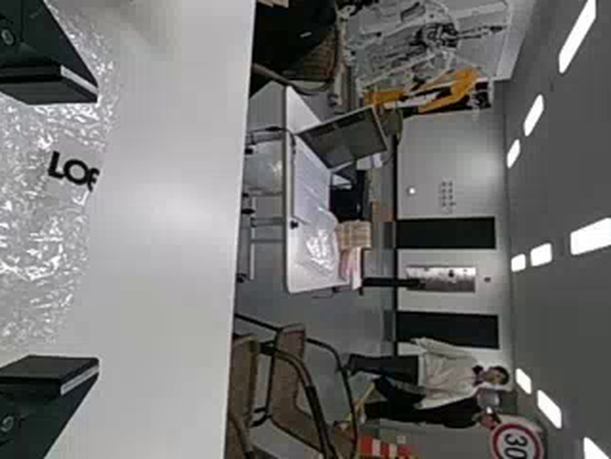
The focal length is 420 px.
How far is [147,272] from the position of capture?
0.433 meters

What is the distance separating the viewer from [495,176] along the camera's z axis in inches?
361.46

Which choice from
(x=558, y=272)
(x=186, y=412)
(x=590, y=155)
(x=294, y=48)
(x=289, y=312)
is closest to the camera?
(x=186, y=412)

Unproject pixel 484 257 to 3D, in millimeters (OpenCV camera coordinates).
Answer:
(3925, 613, 9313)

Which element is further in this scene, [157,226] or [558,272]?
[558,272]

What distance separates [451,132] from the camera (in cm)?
938.4

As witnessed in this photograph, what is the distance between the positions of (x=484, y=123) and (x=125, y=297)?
995.9 centimetres

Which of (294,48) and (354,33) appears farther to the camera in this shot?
(354,33)

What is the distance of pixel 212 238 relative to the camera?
55.5 cm

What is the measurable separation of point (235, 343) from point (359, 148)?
0.811 meters

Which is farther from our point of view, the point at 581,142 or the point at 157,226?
the point at 581,142

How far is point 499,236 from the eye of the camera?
30.242 feet

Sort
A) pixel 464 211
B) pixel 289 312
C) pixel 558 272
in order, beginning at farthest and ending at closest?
pixel 464 211 > pixel 558 272 > pixel 289 312

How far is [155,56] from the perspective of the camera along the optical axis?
458 mm

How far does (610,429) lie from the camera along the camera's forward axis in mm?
4245

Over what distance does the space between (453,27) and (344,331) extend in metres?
3.481

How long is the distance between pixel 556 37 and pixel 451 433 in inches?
249.14

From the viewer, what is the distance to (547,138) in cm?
639.9

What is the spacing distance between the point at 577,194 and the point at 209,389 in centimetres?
578.2

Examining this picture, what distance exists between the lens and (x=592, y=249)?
465.7 centimetres

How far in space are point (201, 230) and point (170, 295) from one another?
98 millimetres

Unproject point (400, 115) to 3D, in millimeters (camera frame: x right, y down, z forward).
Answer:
(1023, -1240, 4559)

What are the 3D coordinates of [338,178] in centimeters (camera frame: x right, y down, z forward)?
(12.2, -18.9, 155.7)
